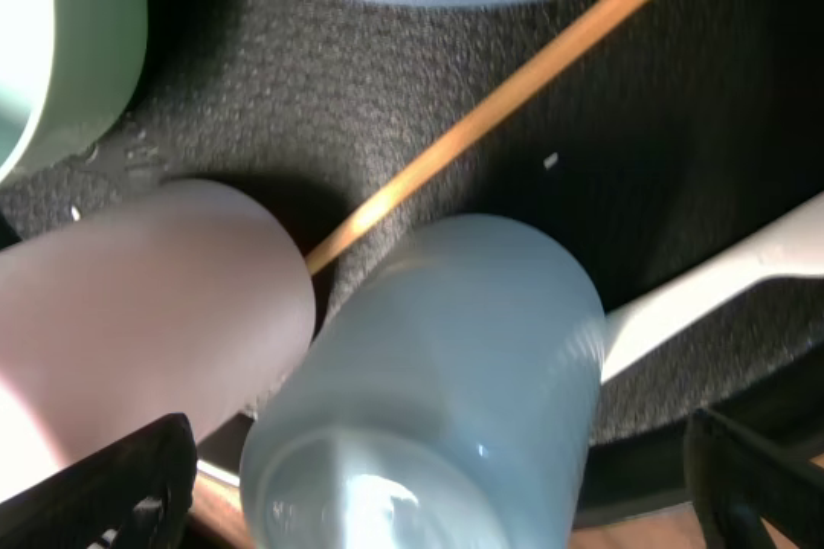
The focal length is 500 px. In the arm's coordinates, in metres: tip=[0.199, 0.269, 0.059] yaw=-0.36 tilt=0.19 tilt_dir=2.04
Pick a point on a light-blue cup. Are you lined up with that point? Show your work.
Light-blue cup: pixel (440, 383)
Spot straight below the gripper: (433, 454)
Offset right in the picture ≈ 0.001 m
Offset up in the picture ≈ 0.017 m
Picture right, in the arm's axes = (cos(yaw), sin(yaw)) = (cos(-0.36), sin(-0.36)) = (0.936, -0.352)
Picture up, in the arm's axes = (-sin(yaw), cos(yaw)) = (0.352, 0.936)
Move = offset right · picture right + offset up · picture up = 0.001 · (0.936, -0.352) + 0.017 · (0.352, 0.936) = (0.007, 0.016) m
Goal = tip + move = (0.199, 0.269) + (0.007, 0.016) = (0.206, 0.285) m
Distance to move = √(0.007² + 0.016²) = 0.017 m
Lined up (within 0.02 m)? 0.017 < 0.02, so yes
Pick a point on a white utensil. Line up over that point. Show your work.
White utensil: pixel (775, 260)
Spot straight below the gripper: (433, 454)
Offset right in the picture ≈ 0.084 m
Offset up in the picture ≈ 0.025 m
Picture right, in the arm's axes = (cos(yaw), sin(yaw)) = (cos(-0.36), sin(-0.36)) = (0.936, -0.352)
Picture up, in the arm's axes = (-sin(yaw), cos(yaw)) = (0.352, 0.936)
Move = offset right · picture right + offset up · picture up = 0.084 · (0.936, -0.352) + 0.025 · (0.352, 0.936) = (0.087, -0.006) m
Goal = tip + move = (0.199, 0.269) + (0.087, -0.006) = (0.286, 0.263) m
Distance to move = √(0.087² + (-0.006)²) = 0.087 m
Lined up to begin with (within 0.02 m)? 0.087 ≥ 0.02, so no
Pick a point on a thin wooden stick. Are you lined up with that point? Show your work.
Thin wooden stick: pixel (470, 128)
Spot straight below the gripper: (433, 454)
Offset right in the picture ≈ 0.000 m
Offset up in the picture ≈ 0.059 m
Picture right, in the arm's axes = (cos(yaw), sin(yaw)) = (cos(-0.36), sin(-0.36)) = (0.936, -0.352)
Picture up, in the arm's axes = (-sin(yaw), cos(yaw)) = (0.352, 0.936)
Move = offset right · picture right + offset up · picture up = 0.000 · (0.936, -0.352) + 0.059 · (0.352, 0.936) = (0.021, 0.055) m
Goal = tip + move = (0.199, 0.269) + (0.021, 0.055) = (0.220, 0.324) m
Distance to move = √(0.021² + 0.055²) = 0.059 m
Lined up (within 0.02 m)? 0.059 ≥ 0.02, so no
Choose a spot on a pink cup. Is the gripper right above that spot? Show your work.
Pink cup: pixel (121, 336)
Spot straight below the gripper: (433, 454)
Offset right in the picture ≈ -0.068 m
Offset up in the picture ≈ 0.018 m
Picture right, in the arm's axes = (cos(yaw), sin(yaw)) = (cos(-0.36), sin(-0.36)) = (0.936, -0.352)
Picture up, in the arm's axes = (-sin(yaw), cos(yaw)) = (0.352, 0.936)
Move = offset right · picture right + offset up · picture up = -0.068 · (0.936, -0.352) + 0.018 · (0.352, 0.936) = (-0.057, 0.041) m
Goal = tip + move = (0.199, 0.269) + (-0.057, 0.041) = (0.142, 0.310) m
Distance to move = √((-0.057)² + 0.041²) = 0.070 m
Lined up (within 0.02 m)? 0.070 ≥ 0.02, so no
